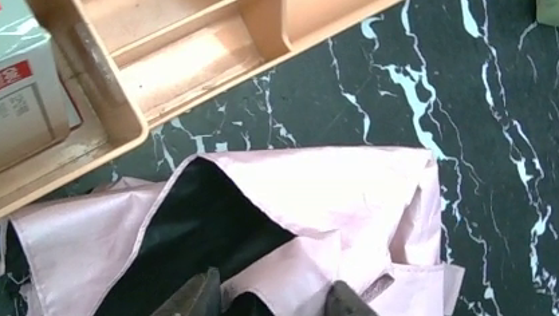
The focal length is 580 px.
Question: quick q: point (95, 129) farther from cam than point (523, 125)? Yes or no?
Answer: no

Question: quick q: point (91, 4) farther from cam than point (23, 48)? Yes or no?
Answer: yes

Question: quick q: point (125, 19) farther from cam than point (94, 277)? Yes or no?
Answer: yes

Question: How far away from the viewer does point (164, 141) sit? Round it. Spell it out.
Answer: twenty-eight centimetres

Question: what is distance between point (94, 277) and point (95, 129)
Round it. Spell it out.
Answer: eight centimetres

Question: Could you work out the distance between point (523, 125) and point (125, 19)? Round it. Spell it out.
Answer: twenty-five centimetres

